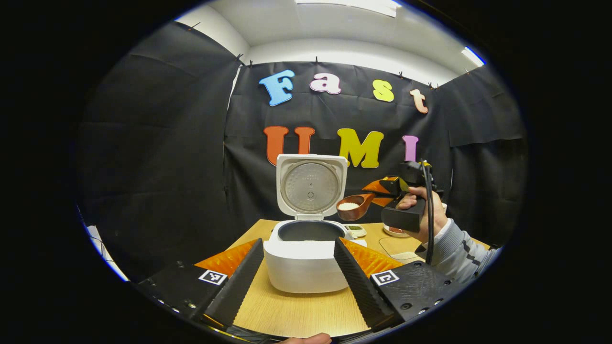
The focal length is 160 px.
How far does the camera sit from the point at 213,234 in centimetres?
73.3

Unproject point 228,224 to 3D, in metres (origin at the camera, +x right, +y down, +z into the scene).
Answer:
(-0.503, 0.373, 0.867)

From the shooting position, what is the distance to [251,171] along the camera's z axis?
90.1cm

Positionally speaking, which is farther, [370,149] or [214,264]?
[370,149]

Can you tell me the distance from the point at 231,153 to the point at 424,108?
1.498 meters

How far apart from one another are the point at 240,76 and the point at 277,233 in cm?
118.5

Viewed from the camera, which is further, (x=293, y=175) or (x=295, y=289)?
(x=293, y=175)

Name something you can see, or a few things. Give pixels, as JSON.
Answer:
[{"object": "rice cooker", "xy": [306, 258]}]

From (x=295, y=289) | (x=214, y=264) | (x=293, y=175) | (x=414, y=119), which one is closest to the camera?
(x=214, y=264)

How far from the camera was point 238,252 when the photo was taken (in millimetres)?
106

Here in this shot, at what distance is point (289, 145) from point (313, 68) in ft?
2.278

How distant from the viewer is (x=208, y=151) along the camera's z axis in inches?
28.58

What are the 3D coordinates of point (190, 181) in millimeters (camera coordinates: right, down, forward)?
(-577, 39, 610)

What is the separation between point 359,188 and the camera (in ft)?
3.227

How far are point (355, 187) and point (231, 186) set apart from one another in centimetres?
80.8

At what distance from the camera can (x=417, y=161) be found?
0.913 metres

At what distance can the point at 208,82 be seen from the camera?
0.604m

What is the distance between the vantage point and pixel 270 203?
36.50 inches
